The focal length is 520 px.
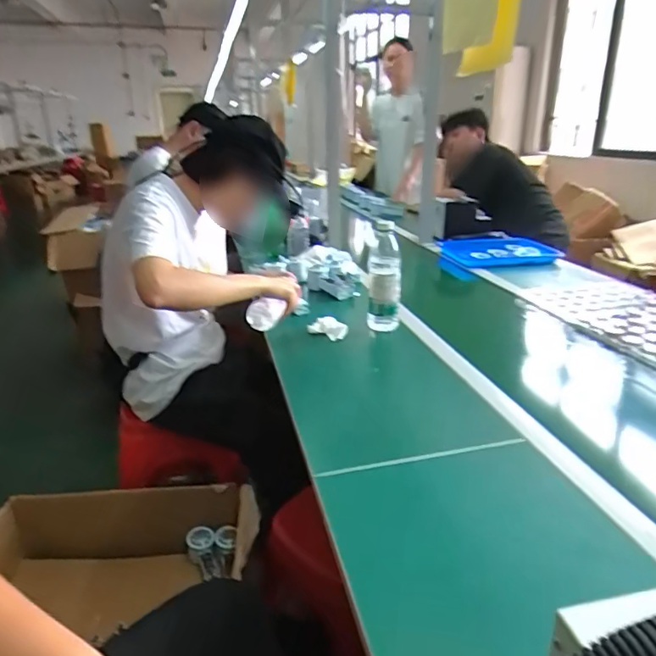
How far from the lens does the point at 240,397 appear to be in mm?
1190

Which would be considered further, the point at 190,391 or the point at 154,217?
the point at 190,391

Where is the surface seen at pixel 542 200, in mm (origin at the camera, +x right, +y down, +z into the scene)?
(1086, -645, 2610)

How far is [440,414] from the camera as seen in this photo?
92.9 centimetres

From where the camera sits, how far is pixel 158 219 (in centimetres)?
102.3

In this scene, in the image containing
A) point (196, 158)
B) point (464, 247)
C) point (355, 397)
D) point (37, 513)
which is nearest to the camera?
point (355, 397)

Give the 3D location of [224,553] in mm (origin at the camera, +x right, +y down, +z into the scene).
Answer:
(-231, 502, 1151)

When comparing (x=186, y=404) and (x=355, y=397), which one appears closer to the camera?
(x=355, y=397)

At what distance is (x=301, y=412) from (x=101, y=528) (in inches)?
21.78

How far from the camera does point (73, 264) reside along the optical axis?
2558 mm

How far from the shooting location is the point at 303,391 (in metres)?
1.05

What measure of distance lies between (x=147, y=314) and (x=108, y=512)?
17.98 inches

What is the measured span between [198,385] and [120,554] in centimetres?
41.3

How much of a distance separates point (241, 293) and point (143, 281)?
0.19 meters

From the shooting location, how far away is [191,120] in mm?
2001

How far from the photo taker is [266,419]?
1.20m

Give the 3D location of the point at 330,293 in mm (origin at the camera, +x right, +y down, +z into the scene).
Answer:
(6, -92, 1382)

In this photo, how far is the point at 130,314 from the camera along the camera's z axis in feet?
4.01

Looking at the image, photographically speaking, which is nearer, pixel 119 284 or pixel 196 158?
pixel 119 284

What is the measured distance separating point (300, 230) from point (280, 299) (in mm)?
626

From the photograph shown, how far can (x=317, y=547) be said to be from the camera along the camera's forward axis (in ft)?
2.98

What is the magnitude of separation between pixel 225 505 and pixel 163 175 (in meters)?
0.77

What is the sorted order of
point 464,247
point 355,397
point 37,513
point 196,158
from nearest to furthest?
point 355,397
point 37,513
point 196,158
point 464,247
